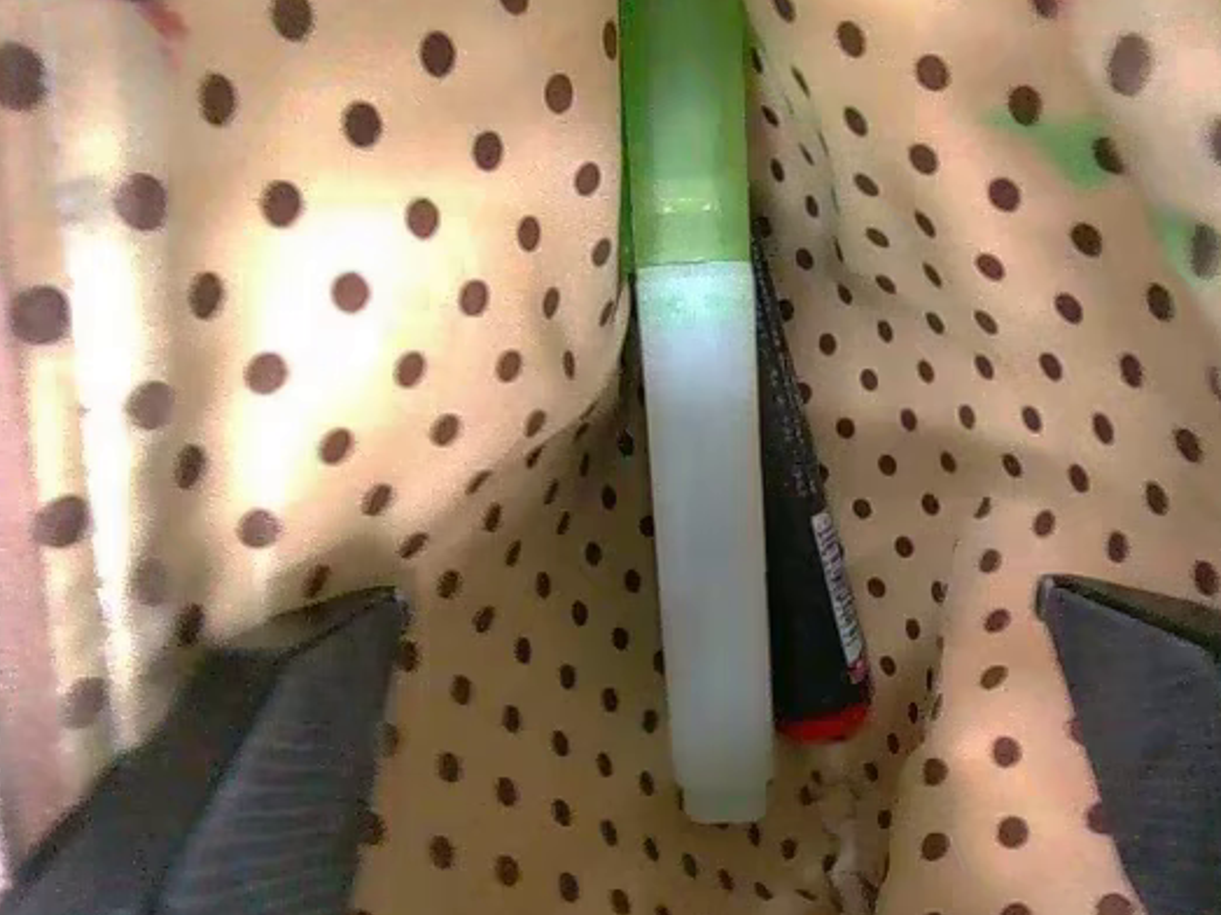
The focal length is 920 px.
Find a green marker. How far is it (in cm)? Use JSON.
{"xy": [682, 19], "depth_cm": 11.7}
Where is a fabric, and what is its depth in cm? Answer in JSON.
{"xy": [309, 220], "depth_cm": 8.0}
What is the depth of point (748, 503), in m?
0.136
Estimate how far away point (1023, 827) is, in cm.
11.2
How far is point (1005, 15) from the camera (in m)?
0.076
